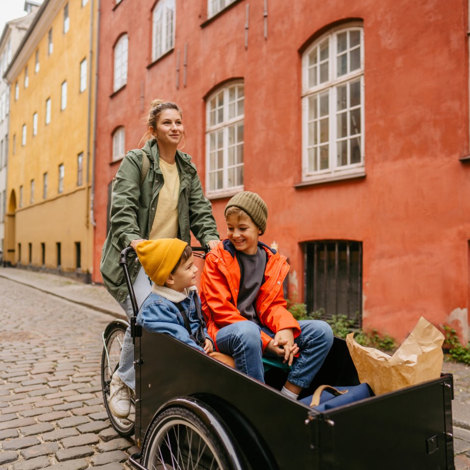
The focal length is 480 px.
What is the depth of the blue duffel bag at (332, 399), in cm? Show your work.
Edge pixels: (302, 403), (368, 385)
True span: about 28.6 cm
Span in the image = sqrt((368 - 302)^2 + (403 - 385)^2) = 68 px
Depth = focal length * true span / span in the image = 480 * 28.6 / 68 = 201.9 cm
